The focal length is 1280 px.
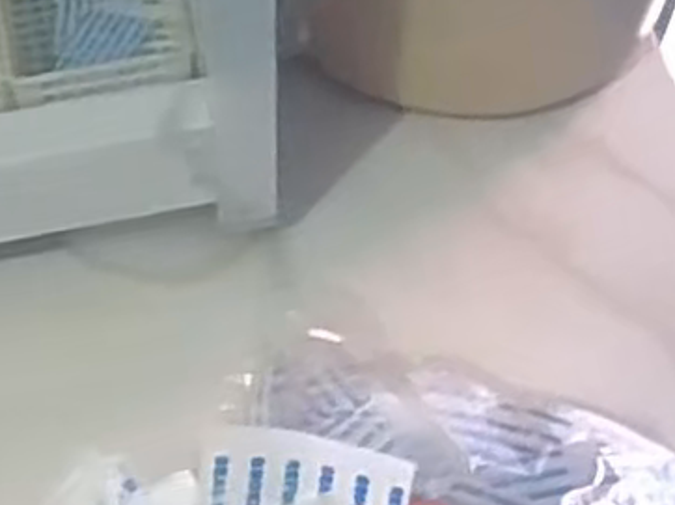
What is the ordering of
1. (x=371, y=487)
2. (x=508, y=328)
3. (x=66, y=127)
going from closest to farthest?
(x=371, y=487)
(x=66, y=127)
(x=508, y=328)

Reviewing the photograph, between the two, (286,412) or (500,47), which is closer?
(286,412)

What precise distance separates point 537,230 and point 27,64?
237mm

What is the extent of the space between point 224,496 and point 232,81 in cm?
24.3

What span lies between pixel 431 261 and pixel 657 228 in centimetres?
10.3

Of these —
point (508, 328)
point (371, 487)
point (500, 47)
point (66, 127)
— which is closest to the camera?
point (371, 487)

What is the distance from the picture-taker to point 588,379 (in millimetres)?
555

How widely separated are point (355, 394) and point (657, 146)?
0.705 feet

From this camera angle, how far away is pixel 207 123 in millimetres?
513

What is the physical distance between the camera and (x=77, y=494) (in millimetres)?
284

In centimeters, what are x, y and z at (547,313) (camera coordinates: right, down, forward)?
(9.1, 2.7, 56.4)

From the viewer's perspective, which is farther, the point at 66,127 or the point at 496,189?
the point at 496,189

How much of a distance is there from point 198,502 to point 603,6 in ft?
1.290

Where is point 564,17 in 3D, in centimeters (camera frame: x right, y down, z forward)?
(10.5, -11.0, 60.6)

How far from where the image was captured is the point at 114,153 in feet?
1.683

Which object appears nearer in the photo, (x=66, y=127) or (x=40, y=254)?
(x=66, y=127)

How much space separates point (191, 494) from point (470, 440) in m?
0.217

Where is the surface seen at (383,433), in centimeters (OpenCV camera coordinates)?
(1.8, 7.1, 50.7)

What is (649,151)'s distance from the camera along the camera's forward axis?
0.628 m

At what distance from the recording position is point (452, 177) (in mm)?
590

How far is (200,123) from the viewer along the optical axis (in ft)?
1.679

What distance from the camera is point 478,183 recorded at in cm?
59.1

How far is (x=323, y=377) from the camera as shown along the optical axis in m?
0.522
